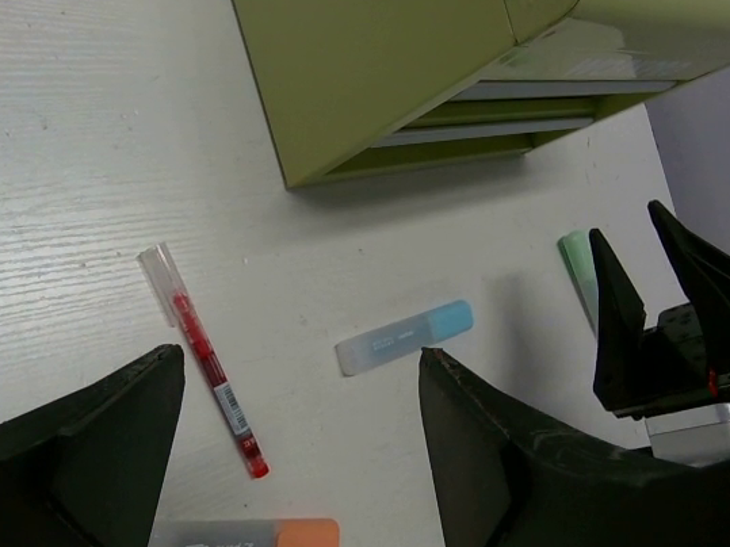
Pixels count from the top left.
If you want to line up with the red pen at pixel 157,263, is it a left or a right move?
Left

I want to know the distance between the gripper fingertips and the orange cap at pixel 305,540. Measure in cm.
19.2 cm

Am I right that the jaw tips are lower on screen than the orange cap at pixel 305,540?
No

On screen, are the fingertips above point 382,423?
Yes

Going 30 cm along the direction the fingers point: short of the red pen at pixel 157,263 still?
No

